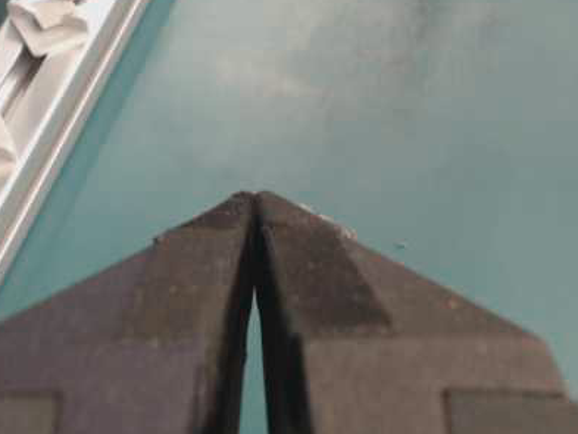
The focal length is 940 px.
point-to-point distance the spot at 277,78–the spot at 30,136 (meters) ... 0.092
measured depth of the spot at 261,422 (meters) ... 0.260
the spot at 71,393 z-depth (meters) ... 0.074
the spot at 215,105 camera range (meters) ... 0.316
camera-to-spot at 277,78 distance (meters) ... 0.324
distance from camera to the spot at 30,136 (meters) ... 0.273
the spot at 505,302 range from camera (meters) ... 0.289
